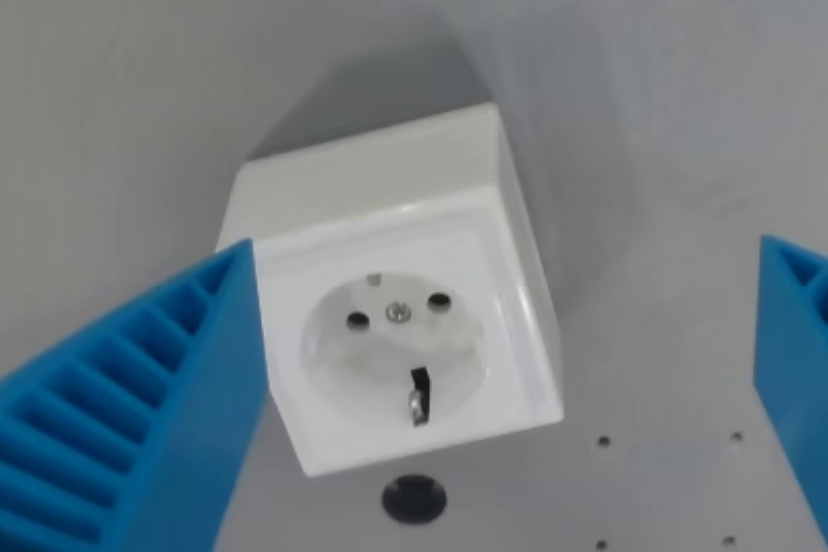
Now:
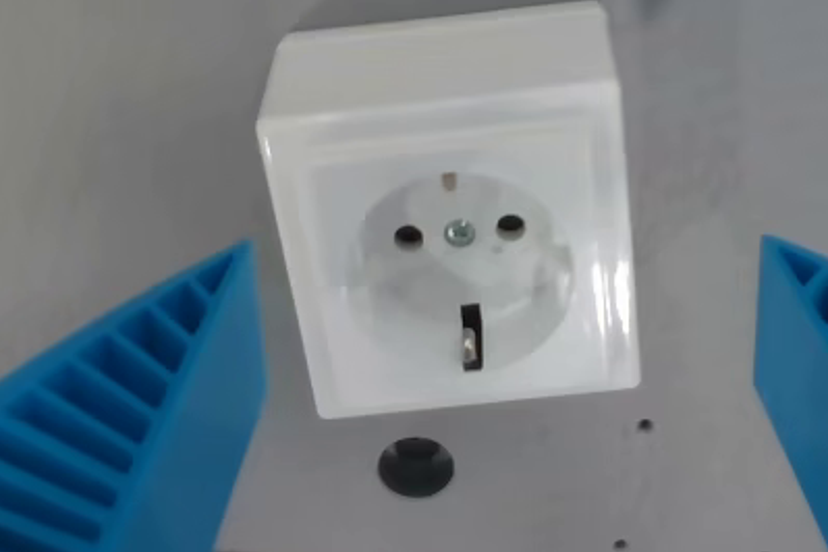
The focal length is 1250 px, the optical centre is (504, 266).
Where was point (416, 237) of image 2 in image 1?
[363, 320]
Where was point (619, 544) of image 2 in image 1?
[600, 544]
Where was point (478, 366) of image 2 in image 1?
[424, 420]
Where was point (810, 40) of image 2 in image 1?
[680, 108]
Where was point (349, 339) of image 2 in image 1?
[317, 411]
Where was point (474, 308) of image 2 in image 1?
[421, 371]
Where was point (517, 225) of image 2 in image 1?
[445, 300]
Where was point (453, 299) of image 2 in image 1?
[403, 366]
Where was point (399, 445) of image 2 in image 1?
[400, 481]
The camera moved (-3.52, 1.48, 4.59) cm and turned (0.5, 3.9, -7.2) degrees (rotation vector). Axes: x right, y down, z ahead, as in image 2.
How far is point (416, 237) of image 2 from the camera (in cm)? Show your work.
In image 1: (363, 320)
Lens distortion: small
Without the rotation = (363, 320) rotated by (-0.5, -3.9, 7.2) degrees = (270, 308)
Parallax in x = 270 − 416 = -146 px
Pixels from centre = 270 − 504 = -234 px
Depth = (focal length × move right − pixels from centre × move ahead) / parallax = (1250 × (-3.52) − (-234) × 4.59) / (-146) = (-4400 − (-1074.06)) / (-146) = -3325.94 / (-146) = 22.8 cm
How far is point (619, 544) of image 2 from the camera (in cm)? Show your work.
In image 1: (600, 544)
Lens distortion: small
Without the rotation = (600, 544) rotated by (-0.5, -3.9, 7.2) degrees = (479, 559)
Parallax in x = 479 − 619 = -140 px
Pixels from centre = 479 − 504 = -25 px
Depth = (focal length × move right − pixels from centre × move ahead) / parallax = (1250 × (-3.52) − (-25) × 4.59) / (-140) = (-4400 − (-114.75)) / (-140) = -4285.25 / (-140) = 30.6 cm
